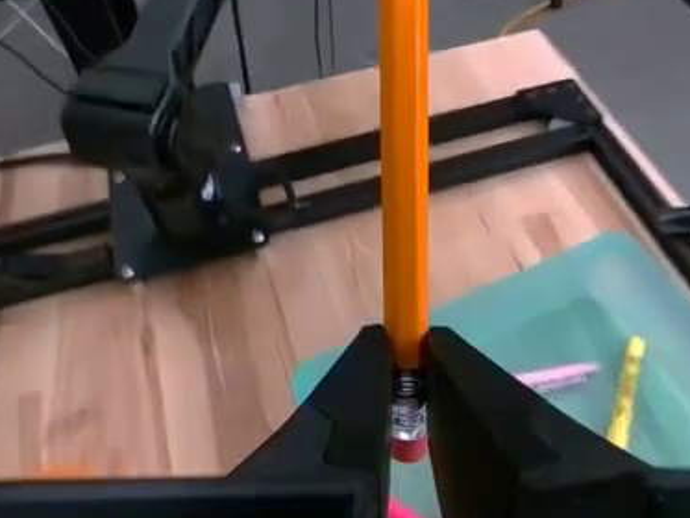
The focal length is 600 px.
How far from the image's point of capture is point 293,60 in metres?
2.024

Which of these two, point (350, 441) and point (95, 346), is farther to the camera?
point (95, 346)

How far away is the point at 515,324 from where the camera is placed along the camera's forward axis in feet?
1.494

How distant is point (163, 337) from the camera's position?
18.52 inches

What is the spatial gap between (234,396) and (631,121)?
1.687m

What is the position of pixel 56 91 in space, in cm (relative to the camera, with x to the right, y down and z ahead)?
(-93.7, -54.5, 194.6)

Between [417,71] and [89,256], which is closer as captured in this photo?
[417,71]

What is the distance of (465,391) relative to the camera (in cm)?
7.8

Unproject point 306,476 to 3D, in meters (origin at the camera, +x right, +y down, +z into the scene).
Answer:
(-0.004, 0.021, 0.058)

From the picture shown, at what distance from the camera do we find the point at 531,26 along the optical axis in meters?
2.053

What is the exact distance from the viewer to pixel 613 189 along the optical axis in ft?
1.705

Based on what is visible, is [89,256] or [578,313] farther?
[89,256]

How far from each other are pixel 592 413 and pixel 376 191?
249mm

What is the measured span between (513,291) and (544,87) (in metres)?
0.225

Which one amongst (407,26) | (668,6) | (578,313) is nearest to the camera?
(407,26)

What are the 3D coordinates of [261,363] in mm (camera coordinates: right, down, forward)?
(-62, 78, 453)

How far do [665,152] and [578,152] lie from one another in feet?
4.371

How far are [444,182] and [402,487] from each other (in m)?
0.263

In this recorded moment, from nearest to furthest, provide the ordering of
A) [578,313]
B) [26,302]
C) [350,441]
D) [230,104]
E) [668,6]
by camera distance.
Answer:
1. [350,441]
2. [578,313]
3. [26,302]
4. [230,104]
5. [668,6]

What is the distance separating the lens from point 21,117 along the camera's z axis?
1.886 metres

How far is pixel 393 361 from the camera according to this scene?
0.320 feet

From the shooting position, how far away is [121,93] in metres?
0.378

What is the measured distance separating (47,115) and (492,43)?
5.433ft
